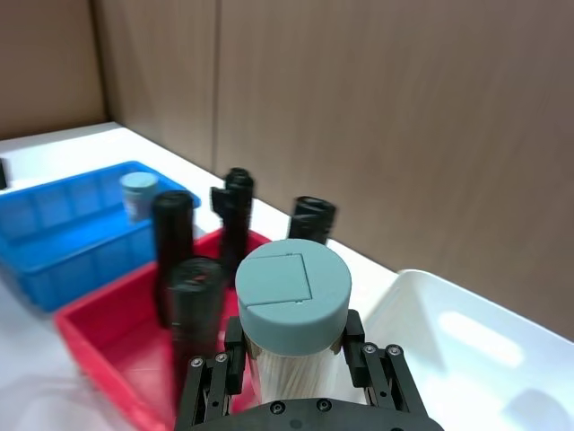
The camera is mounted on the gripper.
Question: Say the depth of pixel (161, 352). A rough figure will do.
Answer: approx. 38 cm

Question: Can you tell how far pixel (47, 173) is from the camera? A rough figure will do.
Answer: approx. 67 cm

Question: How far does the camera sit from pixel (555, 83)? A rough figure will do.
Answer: approx. 35 cm

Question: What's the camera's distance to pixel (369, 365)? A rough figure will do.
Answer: approx. 13 cm

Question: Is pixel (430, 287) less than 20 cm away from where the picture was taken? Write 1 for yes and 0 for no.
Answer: 0

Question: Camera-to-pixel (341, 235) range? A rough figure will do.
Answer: approx. 60 cm

